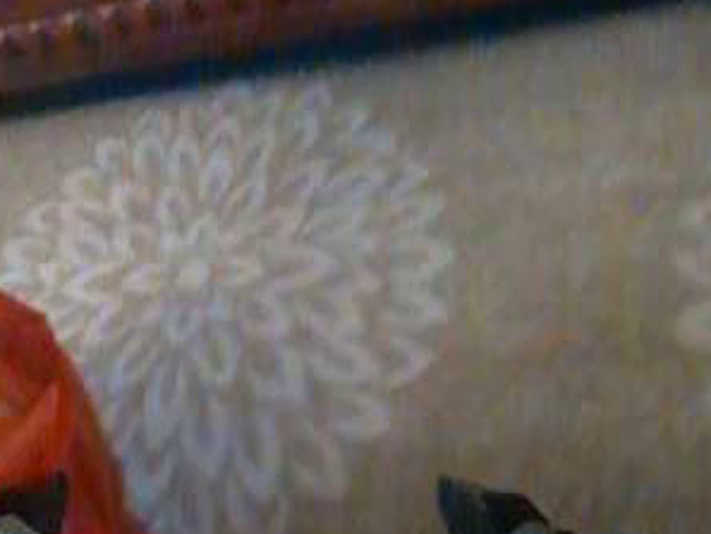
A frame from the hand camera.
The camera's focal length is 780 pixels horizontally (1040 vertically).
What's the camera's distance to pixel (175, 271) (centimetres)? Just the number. 69.9
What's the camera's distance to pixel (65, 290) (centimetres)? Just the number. 70.7
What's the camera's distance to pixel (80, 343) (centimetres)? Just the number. 66.1
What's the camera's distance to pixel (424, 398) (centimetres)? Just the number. 58.4
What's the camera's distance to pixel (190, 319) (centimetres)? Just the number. 66.3
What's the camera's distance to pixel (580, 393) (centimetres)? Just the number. 57.1
